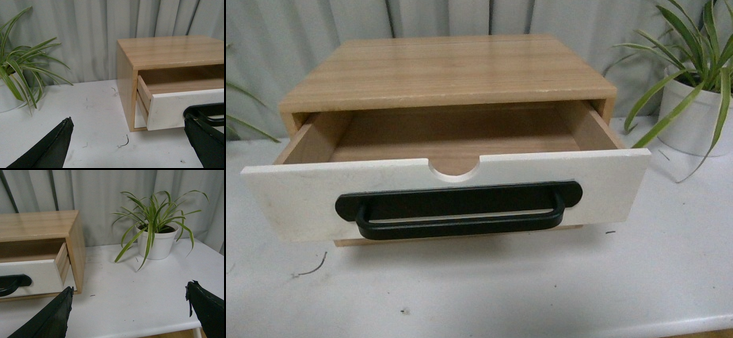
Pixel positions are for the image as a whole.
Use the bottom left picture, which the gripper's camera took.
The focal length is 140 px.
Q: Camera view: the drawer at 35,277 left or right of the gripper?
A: left
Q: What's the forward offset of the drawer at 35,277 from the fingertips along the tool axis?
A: around 14.3 cm
